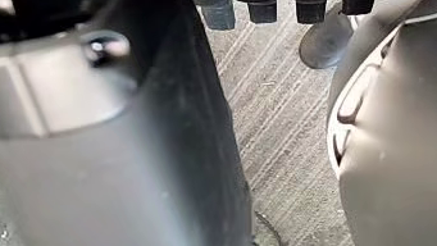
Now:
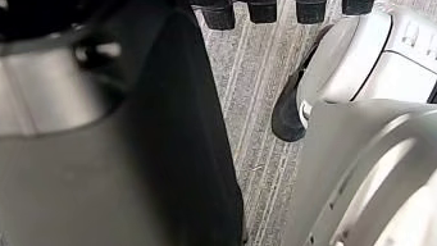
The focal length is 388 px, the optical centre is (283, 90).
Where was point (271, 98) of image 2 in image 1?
hidden
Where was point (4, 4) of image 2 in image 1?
on the gripper
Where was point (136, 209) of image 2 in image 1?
moved
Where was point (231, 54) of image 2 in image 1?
out of view
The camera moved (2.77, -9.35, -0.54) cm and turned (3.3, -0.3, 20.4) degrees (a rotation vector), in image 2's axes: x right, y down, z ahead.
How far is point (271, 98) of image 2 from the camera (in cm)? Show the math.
In image 1: hidden, so can't triangulate
Depth: about 60.8 cm
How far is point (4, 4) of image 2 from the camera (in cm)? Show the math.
In image 1: it moves with the camera, so can't triangulate
Depth: about 5.1 cm
